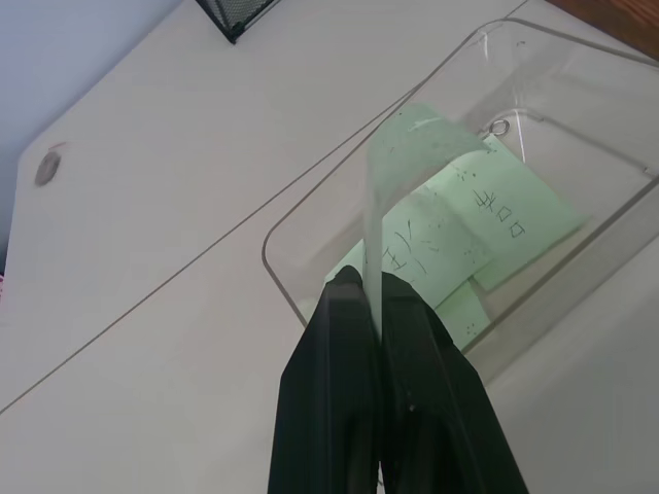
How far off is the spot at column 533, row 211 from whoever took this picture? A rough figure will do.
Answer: The spot at column 533, row 211 sits 0.16 m from the camera.
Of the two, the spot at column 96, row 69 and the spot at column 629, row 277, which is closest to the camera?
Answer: Of the two, the spot at column 96, row 69 and the spot at column 629, row 277, the one nearest the camera is the spot at column 629, row 277.
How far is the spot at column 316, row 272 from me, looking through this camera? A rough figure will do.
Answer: The spot at column 316, row 272 has a depth from the camera of 0.21 m.
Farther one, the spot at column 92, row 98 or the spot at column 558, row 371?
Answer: Depth comparison of the spot at column 92, row 98 and the spot at column 558, row 371: the farther is the spot at column 92, row 98.
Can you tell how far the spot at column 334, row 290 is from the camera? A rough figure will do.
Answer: The z-distance from the camera to the spot at column 334, row 290 is 0.08 m.
